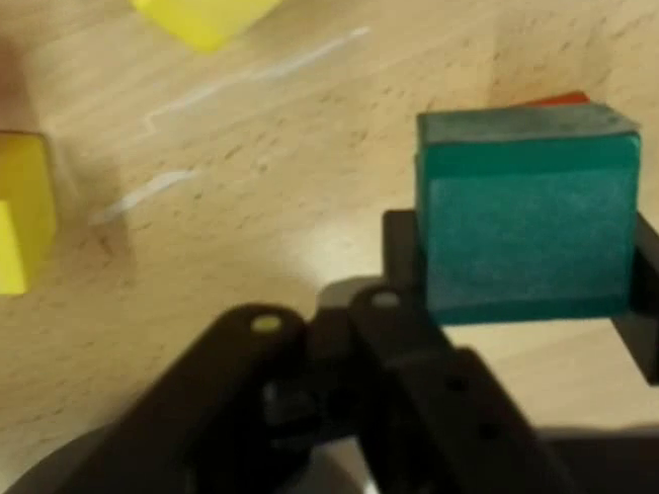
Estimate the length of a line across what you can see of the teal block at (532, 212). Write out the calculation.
True span ~ 4.4 cm
Opposite edges: (417, 218), (637, 208)
Span in pixels = sqrt((637 - 417)**2 + (218 - 208)**2) = 220 px
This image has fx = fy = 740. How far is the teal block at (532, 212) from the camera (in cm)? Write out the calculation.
Distance = focal length * true span / span in pixels = 740 * 4.4 / 220 = 14.8 cm
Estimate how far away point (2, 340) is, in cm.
28.2
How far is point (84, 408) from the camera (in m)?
0.294
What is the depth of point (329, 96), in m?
0.241
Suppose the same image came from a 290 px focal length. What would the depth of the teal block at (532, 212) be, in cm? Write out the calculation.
Distance = focal length * true span / span in pixels = 290 * 4.4 / 220 = 5.8 cm
